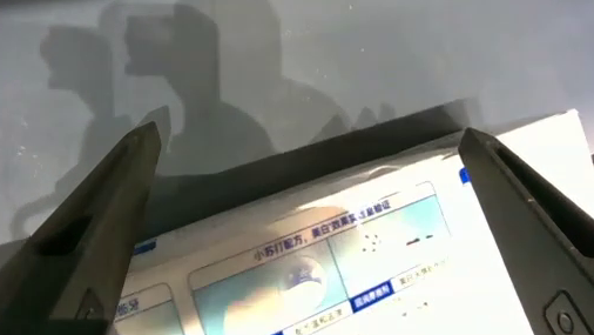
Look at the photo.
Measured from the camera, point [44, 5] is 137 millimeters away.
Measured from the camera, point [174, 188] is 150 millimeters away.
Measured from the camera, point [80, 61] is 140 millimeters away.
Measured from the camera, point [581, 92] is 198 millimeters away.
